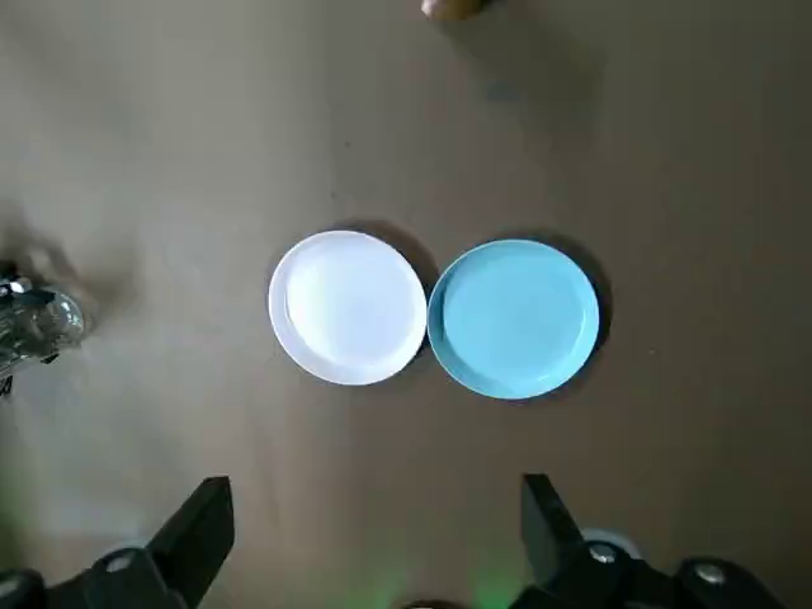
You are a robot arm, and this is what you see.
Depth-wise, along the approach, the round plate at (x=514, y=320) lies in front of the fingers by 39.3 cm.
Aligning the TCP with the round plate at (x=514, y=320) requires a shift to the right.
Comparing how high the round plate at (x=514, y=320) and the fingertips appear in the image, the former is higher.
